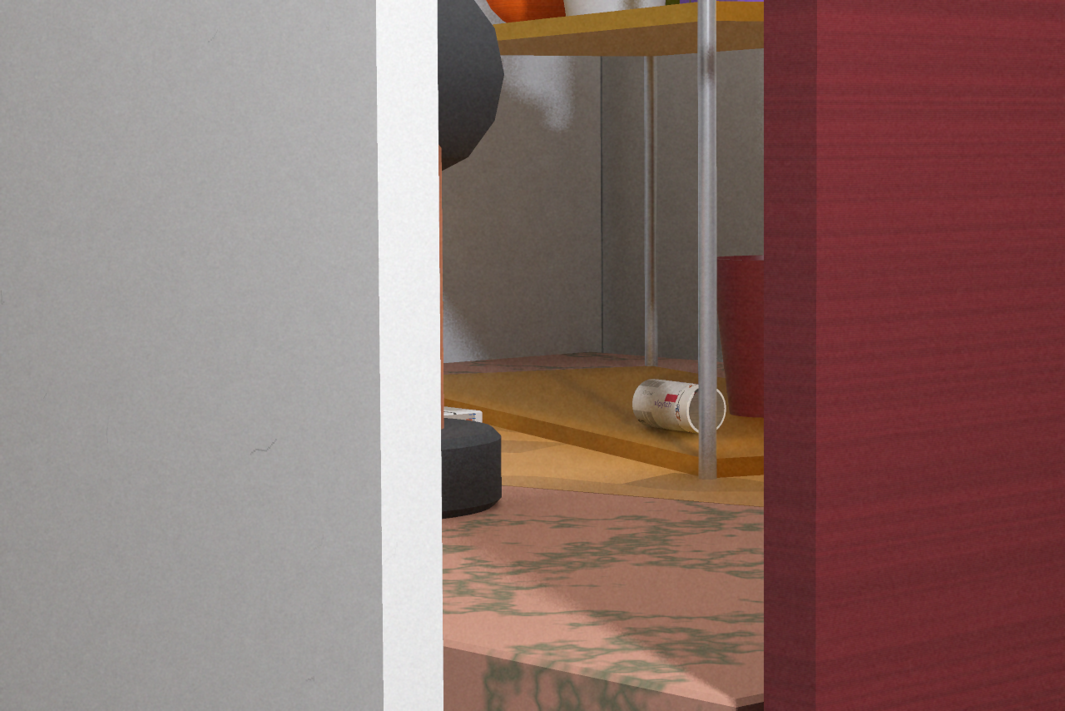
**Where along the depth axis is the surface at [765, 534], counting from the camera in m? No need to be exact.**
0.8 m.

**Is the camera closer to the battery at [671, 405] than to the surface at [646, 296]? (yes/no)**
Yes.

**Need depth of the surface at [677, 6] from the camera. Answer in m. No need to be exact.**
1.3 m.

